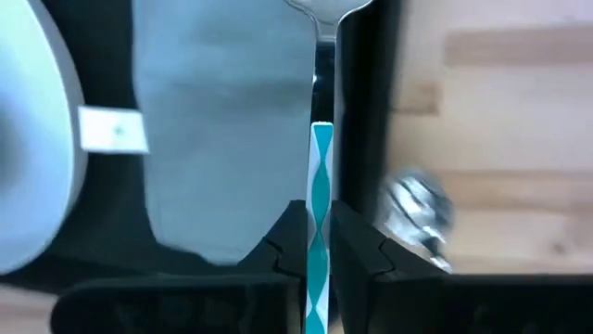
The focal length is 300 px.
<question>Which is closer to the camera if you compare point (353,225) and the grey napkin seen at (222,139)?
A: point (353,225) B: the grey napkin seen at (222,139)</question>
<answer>A: point (353,225)</answer>
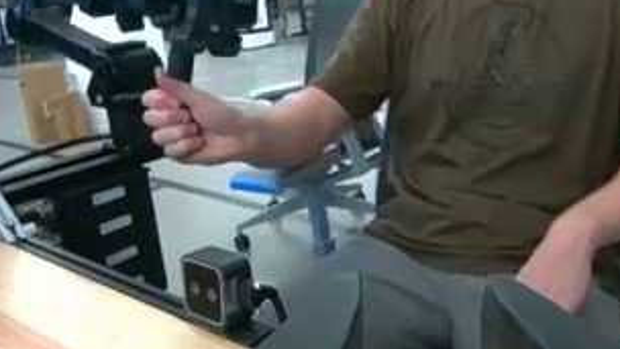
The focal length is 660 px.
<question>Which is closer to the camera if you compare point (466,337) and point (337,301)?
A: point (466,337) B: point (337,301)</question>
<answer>B: point (337,301)</answer>
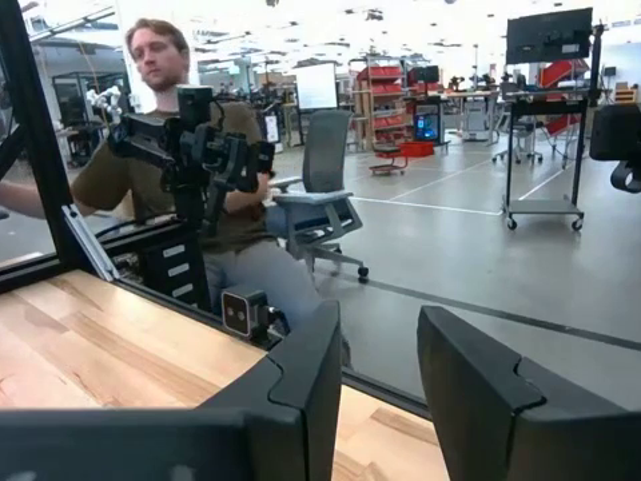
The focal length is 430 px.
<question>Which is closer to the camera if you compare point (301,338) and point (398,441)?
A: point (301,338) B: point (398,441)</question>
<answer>A: point (301,338)</answer>
